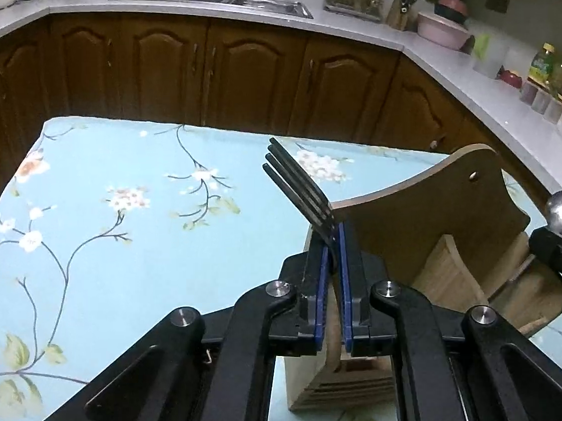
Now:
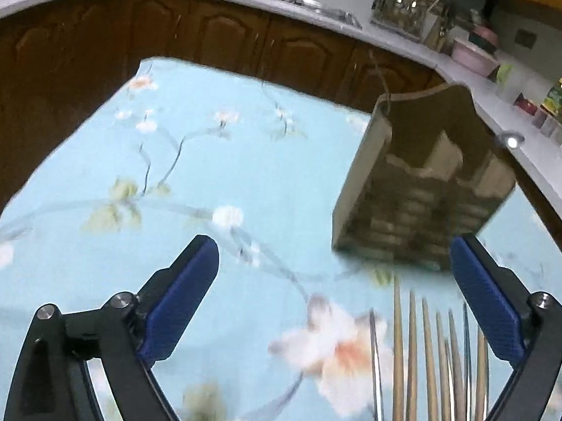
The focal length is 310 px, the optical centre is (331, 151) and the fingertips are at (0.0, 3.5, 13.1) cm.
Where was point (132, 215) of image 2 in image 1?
[32, 392]
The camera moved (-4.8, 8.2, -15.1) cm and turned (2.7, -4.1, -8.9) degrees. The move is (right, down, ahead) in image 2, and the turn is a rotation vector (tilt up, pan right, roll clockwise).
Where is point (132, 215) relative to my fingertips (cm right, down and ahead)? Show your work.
Match in image 1: (32, 392)
Lens distortion: too large to triangulate
Depth by eye ≈ 23.8 cm
Right of the camera ≈ -18.3 cm
Down from the camera ≈ 5.9 cm
Offset = (right, down, depth) - fingertips = (-18.3, 5.9, 23.8) - (0.0, 3.5, 13.1) = (-18.3, 2.4, 10.7) cm
Would closing now pinch that exact spot? no
